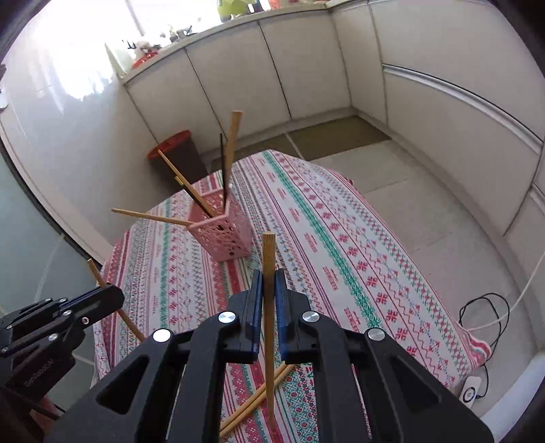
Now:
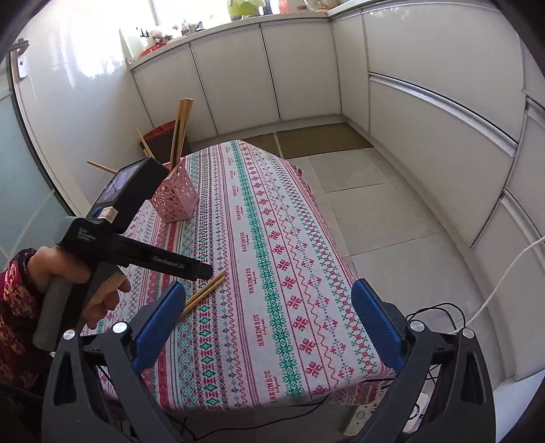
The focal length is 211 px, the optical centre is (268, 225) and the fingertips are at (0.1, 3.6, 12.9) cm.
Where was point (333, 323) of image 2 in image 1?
[427, 326]
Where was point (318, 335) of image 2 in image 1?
[418, 341]
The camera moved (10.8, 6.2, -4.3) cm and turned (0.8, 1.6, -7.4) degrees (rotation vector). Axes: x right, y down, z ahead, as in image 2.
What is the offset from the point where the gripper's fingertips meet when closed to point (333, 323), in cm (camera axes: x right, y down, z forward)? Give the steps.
Same point in image 1: (427, 326)
Lens distortion: too large to triangulate
Depth by eye ≈ 21.1 cm
Right of the camera ≈ 7.3 cm
Down from the camera ≈ 11.1 cm
Offset = (right, down, depth) - fingertips = (7.3, 11.1, 21.1) - (0.1, 3.6, 12.9) = (7.2, 7.5, 8.2) cm
Between the fingers? no
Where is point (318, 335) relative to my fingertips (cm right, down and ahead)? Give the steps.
Same point in image 1: (418, 341)
Lens distortion: too large to triangulate
Depth by eye ≈ 20.6 cm
Right of the camera ≈ 5.5 cm
Down from the camera ≈ 12.2 cm
Offset = (right, down, depth) - fingertips = (5.5, 12.2, 20.6) - (0.1, 3.6, 12.9) = (5.4, 8.6, 7.7) cm
Between the fingers? no
